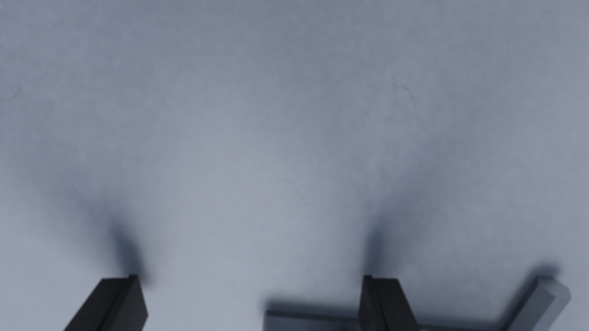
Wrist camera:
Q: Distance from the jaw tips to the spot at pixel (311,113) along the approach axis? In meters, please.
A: 0.006 m
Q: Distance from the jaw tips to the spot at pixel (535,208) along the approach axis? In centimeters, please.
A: 0.8 cm
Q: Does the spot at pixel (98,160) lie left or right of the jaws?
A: left
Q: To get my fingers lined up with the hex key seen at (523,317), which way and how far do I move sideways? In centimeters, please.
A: 7.8 cm to the right
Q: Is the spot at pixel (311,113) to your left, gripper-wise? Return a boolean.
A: false
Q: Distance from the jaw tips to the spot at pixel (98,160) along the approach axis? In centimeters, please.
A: 0.5 cm
